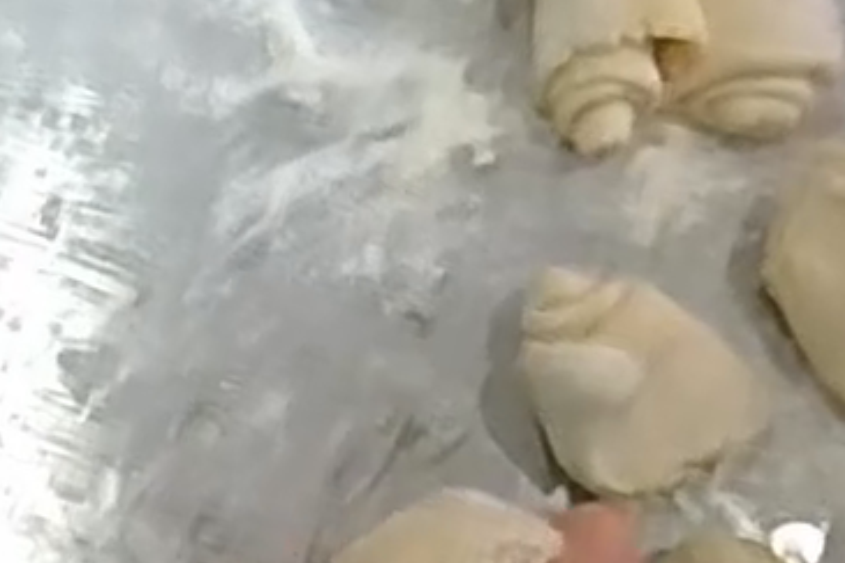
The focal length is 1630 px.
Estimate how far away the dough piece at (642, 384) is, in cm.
46.3
